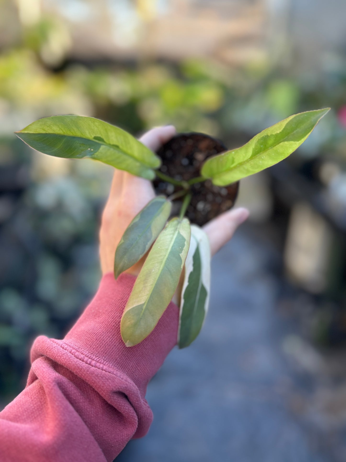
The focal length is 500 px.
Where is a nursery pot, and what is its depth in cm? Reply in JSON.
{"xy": [188, 168], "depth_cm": 46.3}
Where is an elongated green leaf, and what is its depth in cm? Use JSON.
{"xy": [90, 143], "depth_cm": 34.2}
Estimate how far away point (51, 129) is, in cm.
32.1
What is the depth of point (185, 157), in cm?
46.0
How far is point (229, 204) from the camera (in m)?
0.450
